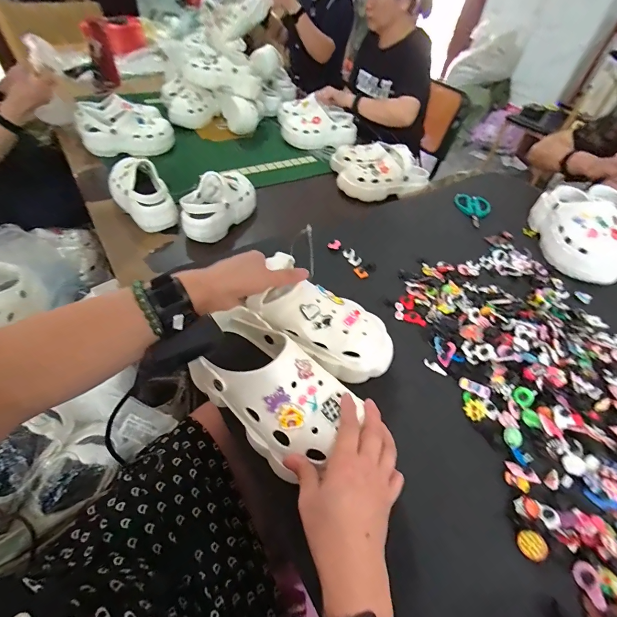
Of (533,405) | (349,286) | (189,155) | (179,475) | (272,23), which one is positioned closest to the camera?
(533,405)

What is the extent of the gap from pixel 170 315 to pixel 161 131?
899 millimetres

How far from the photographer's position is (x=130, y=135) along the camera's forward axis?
0.961m

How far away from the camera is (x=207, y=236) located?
780 mm

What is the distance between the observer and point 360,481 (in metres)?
0.305

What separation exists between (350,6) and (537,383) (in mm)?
1800

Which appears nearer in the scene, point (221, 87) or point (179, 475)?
point (179, 475)

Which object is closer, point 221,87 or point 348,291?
point 348,291

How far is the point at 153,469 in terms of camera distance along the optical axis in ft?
1.723

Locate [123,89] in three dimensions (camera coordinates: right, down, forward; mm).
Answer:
(-691, -816, 1261)

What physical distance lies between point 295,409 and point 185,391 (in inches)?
18.83

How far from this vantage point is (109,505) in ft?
1.603

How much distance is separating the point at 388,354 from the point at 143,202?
2.104ft

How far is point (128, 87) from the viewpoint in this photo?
1.311 m

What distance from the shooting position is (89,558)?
436 mm

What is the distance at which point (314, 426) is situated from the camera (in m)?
0.367

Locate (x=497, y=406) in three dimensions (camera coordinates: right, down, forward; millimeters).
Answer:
(262, 136, 469)

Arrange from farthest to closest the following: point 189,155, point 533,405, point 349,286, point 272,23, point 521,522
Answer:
1. point 272,23
2. point 189,155
3. point 349,286
4. point 533,405
5. point 521,522

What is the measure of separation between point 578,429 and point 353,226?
556mm

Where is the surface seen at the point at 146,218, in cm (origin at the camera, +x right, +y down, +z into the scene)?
(-37.1, -20.7, 77.6)

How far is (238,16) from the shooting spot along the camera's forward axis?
1420 millimetres

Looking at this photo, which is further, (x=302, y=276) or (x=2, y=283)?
(x=2, y=283)

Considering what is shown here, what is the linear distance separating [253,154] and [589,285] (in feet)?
3.509
